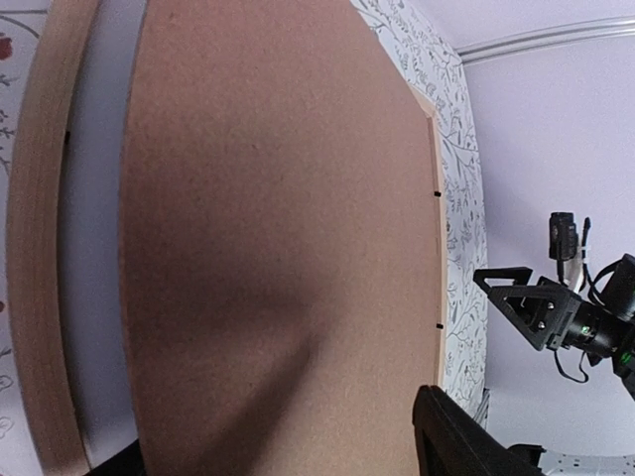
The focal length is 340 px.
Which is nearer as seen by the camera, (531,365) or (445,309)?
(445,309)

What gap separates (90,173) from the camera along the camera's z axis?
10.3cm

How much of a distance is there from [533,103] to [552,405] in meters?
0.628

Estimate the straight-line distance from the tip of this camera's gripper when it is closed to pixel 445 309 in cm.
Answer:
26.1

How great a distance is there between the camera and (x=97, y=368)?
0.101 m

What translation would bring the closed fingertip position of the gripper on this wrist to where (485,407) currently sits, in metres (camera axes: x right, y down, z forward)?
(0.381, 0.336, 0.527)

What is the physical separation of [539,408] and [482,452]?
2.461 feet

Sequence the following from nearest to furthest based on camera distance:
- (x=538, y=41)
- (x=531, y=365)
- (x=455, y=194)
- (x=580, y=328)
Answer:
(x=580, y=328) < (x=455, y=194) < (x=538, y=41) < (x=531, y=365)

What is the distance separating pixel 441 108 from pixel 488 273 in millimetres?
228

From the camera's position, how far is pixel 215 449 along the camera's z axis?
0.079 m

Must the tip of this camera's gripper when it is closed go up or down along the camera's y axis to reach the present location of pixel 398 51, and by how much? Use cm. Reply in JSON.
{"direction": "up", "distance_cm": 25.5}

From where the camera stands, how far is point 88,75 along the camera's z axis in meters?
0.099

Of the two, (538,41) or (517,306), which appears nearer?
(517,306)

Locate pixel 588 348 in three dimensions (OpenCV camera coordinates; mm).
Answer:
(318, 134, 287)

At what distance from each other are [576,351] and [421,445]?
0.674m

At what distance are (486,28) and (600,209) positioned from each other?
400 mm

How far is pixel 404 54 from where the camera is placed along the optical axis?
343mm

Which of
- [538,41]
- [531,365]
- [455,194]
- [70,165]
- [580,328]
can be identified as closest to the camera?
[70,165]

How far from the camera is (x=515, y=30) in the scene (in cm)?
49.3

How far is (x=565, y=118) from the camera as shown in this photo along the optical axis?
0.499 m

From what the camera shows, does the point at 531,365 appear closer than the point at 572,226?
No

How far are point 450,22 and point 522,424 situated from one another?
0.839m

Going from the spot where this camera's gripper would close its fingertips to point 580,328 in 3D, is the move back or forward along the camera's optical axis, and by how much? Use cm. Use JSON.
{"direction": "forward", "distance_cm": 19.1}

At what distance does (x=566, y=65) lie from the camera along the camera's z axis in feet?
1.572

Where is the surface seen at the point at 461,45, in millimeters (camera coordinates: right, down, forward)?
(298, -381, 568)

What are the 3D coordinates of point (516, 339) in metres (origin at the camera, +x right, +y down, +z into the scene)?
(0.416, 0.219, 0.589)

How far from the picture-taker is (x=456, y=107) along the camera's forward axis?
487mm
